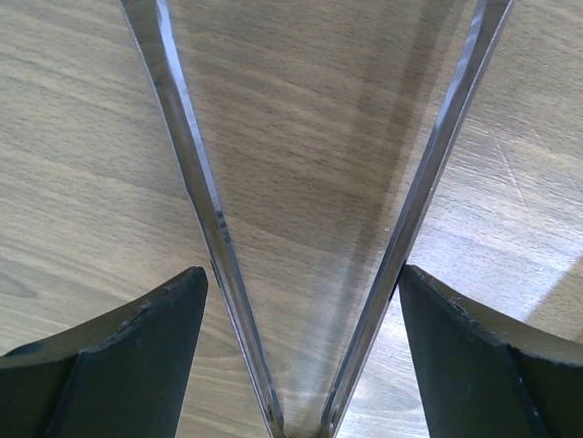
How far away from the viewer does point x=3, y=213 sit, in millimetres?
I'd say 168 millimetres.
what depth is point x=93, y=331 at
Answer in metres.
Roughly 0.089 metres.
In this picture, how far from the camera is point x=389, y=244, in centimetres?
It's about 16.0 centimetres away.
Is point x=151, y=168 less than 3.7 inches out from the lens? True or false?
false
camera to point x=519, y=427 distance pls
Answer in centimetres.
I'd say 6.5 centimetres.
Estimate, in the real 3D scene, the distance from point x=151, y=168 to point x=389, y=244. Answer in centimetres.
About 9.9 centimetres.
